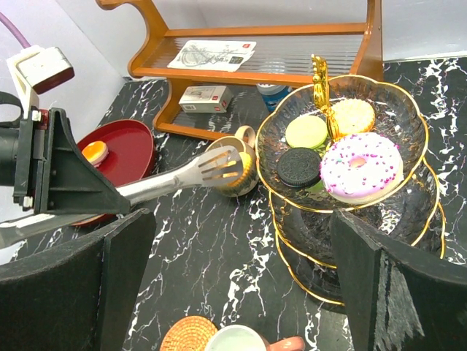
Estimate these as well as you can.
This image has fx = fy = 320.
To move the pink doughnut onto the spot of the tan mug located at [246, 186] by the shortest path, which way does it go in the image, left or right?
left
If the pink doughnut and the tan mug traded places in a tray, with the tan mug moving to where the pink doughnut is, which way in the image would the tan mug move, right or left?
right
